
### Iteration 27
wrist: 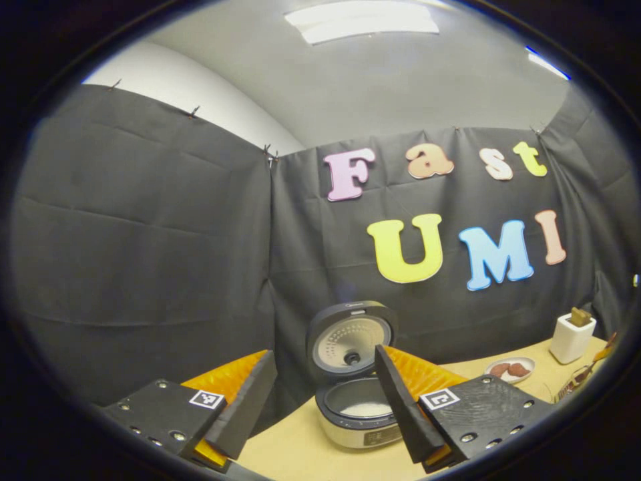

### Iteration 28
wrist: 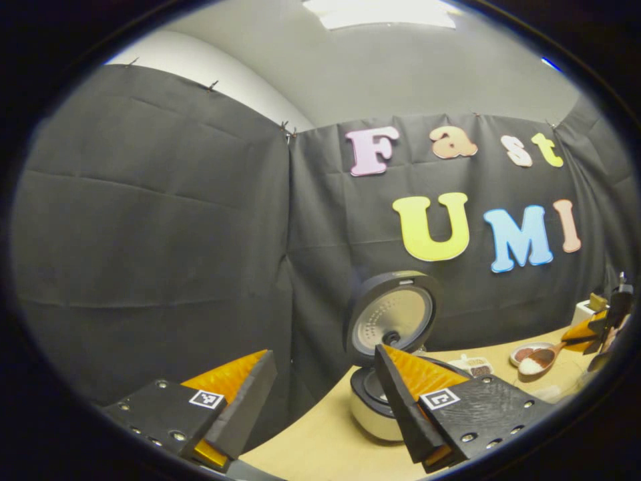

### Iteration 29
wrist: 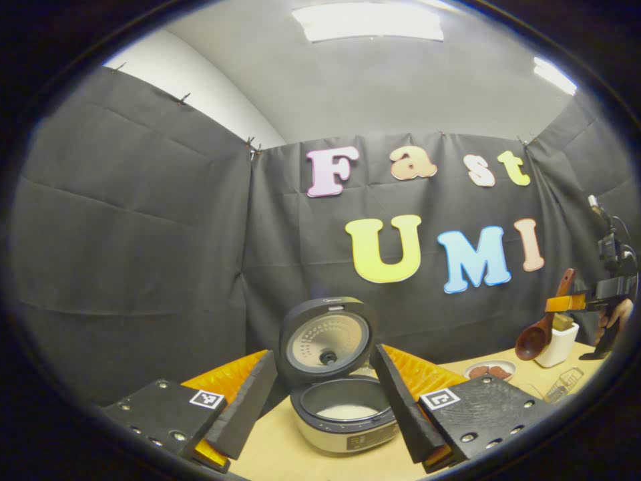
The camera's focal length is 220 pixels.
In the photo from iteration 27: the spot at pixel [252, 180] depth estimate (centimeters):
127.2
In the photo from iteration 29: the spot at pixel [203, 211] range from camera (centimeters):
91.9
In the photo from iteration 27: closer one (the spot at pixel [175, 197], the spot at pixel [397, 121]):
spot at pixel [175, 197]
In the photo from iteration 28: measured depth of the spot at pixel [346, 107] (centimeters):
275.0
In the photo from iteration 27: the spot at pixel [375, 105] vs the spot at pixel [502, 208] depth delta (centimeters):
164.3
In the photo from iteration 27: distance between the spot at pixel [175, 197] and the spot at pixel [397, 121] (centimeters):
317.6
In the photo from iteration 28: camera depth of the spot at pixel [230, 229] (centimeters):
83.7
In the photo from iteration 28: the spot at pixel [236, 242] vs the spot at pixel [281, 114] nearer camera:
spot at pixel [236, 242]
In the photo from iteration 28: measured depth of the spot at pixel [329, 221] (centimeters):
111.1
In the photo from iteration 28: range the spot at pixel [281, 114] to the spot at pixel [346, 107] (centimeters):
105.7
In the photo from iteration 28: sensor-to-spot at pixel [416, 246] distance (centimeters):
89.4
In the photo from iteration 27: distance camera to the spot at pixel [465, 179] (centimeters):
91.6
